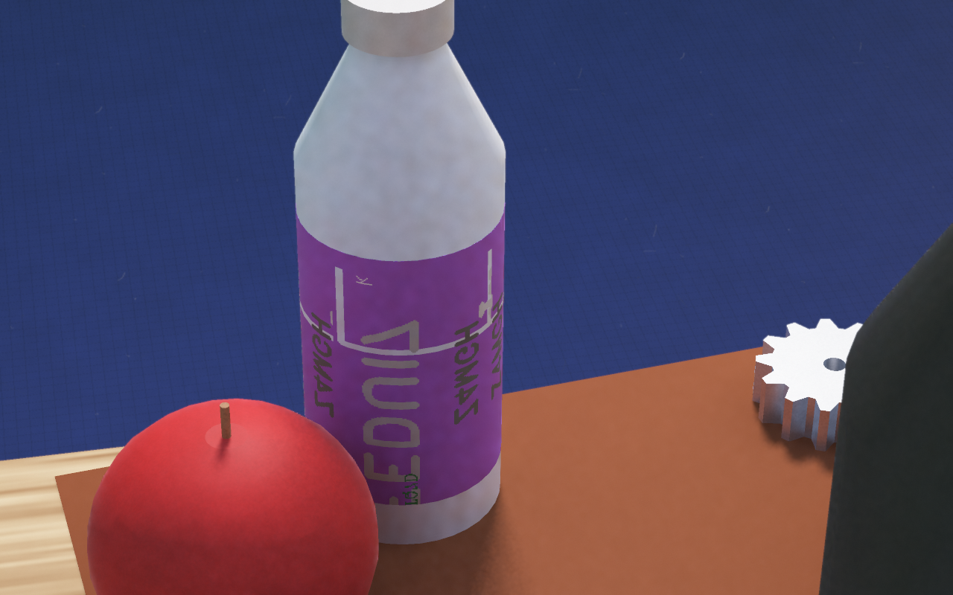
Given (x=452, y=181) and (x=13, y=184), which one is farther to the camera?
(x=13, y=184)

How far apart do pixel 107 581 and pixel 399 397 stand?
0.099m

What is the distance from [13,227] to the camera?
223.3 cm

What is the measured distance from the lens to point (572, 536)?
0.707 metres

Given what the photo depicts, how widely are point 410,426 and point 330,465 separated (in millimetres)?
51

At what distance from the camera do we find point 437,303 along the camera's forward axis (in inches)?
25.85

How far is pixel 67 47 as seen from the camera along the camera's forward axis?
99.18 inches

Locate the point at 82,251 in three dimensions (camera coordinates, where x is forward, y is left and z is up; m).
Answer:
(2.200, 0.362, 0.042)

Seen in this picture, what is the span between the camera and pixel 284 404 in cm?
201.3

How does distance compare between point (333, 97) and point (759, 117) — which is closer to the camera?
point (333, 97)

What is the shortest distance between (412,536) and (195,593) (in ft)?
0.345

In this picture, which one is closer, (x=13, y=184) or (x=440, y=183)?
(x=440, y=183)

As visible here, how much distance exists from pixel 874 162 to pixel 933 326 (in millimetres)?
2006

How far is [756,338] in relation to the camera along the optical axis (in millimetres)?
2094

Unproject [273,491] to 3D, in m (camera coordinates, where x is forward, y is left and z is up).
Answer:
(0.617, 0.052, -0.050)

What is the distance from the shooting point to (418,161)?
2.085 ft

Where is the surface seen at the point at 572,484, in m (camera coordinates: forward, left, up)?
(0.727, -0.029, -0.057)

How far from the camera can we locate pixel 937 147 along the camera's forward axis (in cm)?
236.2

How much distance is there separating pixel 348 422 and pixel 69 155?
1.705 m

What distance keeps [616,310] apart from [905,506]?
176.8cm

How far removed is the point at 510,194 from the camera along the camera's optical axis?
7.500 ft
